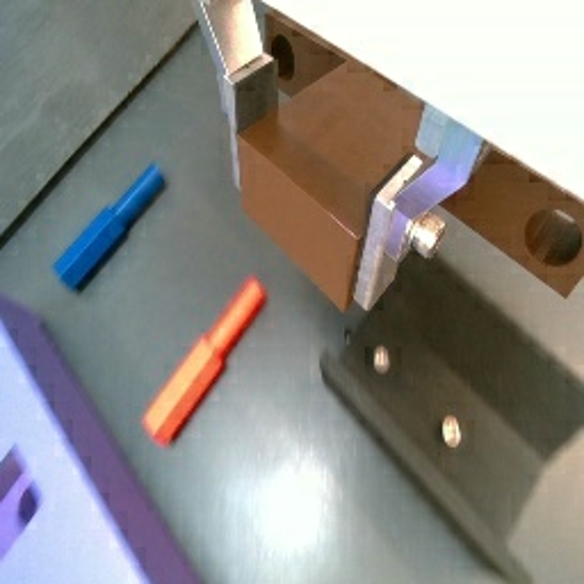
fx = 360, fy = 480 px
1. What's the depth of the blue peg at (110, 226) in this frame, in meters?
0.281 m.
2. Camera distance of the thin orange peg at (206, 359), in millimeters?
235 mm.
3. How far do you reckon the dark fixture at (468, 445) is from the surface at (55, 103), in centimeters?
38.0 cm.
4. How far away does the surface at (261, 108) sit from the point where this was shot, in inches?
6.0 in.
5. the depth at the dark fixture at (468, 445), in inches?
8.3 in.
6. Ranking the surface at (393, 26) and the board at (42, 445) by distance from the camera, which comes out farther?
The board at (42, 445).
